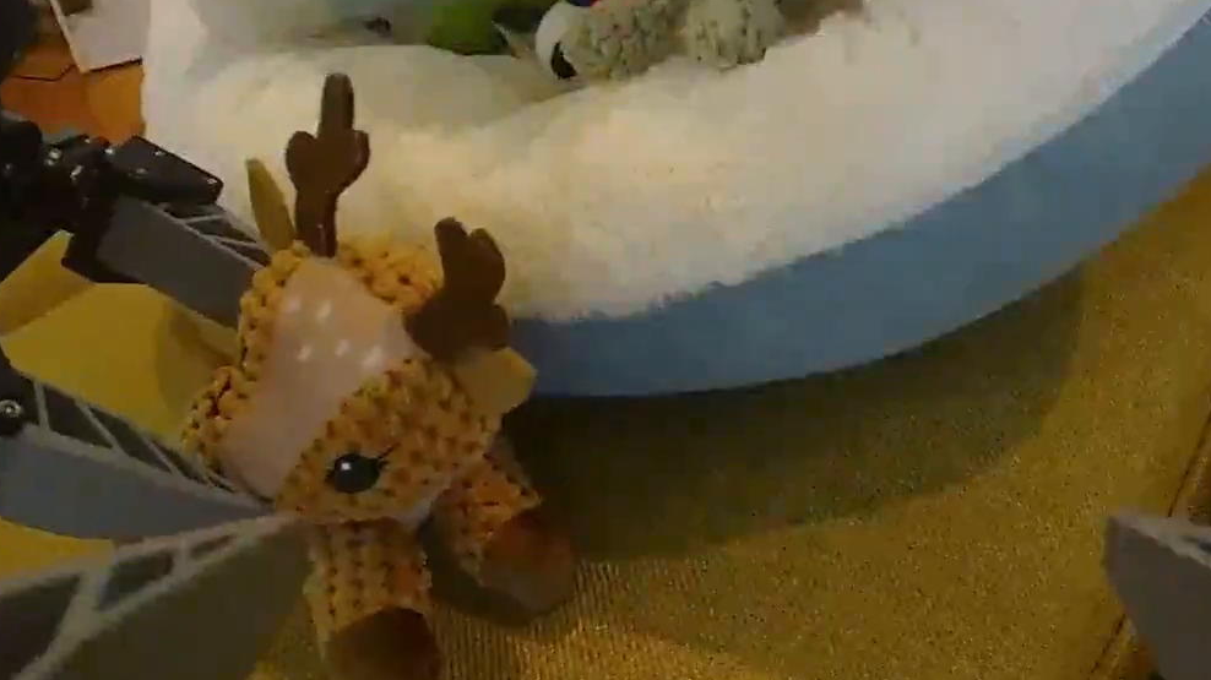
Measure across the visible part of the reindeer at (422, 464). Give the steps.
Actual size ≈ 13.4 cm
Edges: (252, 208), (518, 609)
Size in pixels = √((518 − 252)² + (609 − 208)²) = 481 px
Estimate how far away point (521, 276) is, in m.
0.332
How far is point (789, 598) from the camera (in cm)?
33.0
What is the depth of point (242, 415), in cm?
28.5
